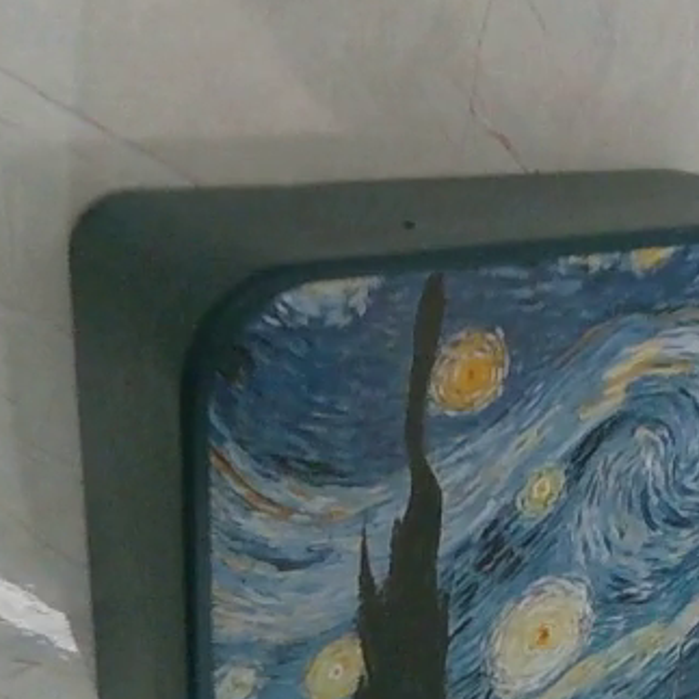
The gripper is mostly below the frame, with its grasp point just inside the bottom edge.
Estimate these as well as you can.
> What is the lateral distance, with direction, from the gripper tips to the painted box at x=565, y=537?
right by 3.6 cm
> If the hand keeps moving straight where it points, how far until the fingertips are level with the painted box at x=565, y=537?
around 4.1 cm
